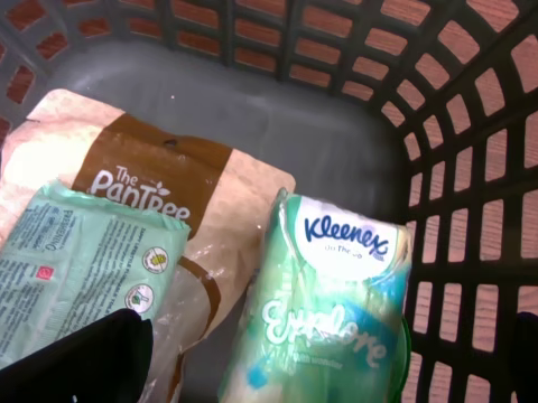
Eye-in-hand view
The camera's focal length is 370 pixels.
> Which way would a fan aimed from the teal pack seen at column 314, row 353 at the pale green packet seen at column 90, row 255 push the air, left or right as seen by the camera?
left
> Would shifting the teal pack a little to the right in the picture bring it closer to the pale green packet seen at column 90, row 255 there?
no
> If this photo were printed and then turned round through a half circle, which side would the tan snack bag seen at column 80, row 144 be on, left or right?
right
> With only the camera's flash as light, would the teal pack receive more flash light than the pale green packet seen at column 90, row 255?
yes
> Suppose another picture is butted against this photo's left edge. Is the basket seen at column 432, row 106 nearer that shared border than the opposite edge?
no
